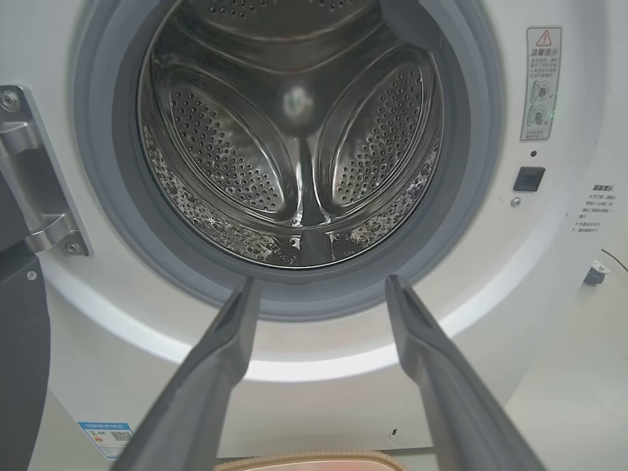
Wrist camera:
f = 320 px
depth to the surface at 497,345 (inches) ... 14.4
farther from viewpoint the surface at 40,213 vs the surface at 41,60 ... surface at 40,213
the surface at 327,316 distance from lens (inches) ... 14.4
